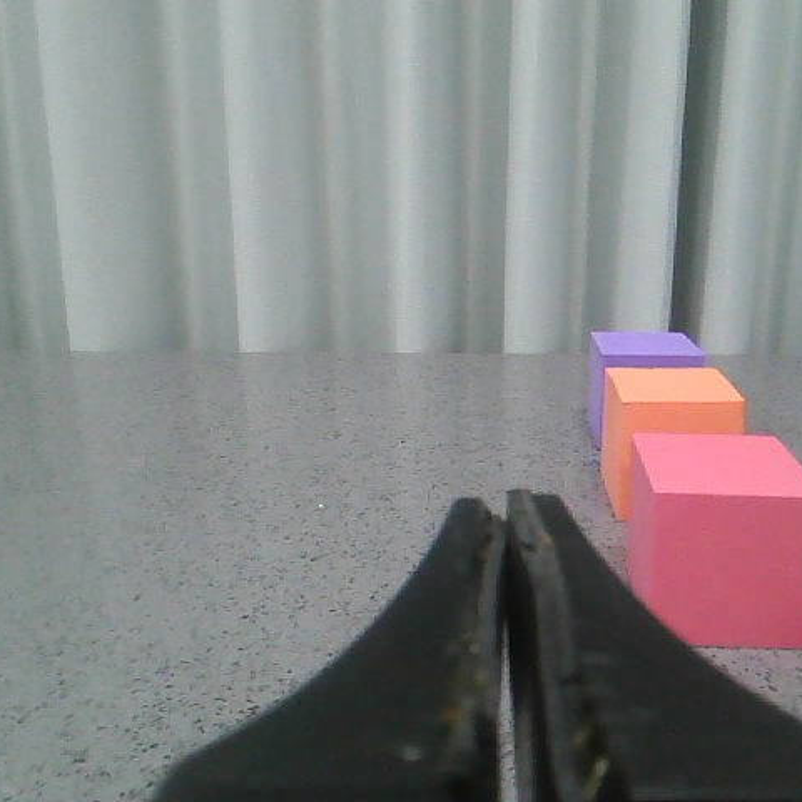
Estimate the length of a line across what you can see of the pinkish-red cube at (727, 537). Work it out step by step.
Physical span ~ 8.2 cm
Edge pixels: (724, 646), (731, 435)
Span in pixels = sqrt((731 - 724)**2 + (646 - 435)**2) = 211 px
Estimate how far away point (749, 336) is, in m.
0.736
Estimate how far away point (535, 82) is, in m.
0.663
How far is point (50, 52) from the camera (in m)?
0.648
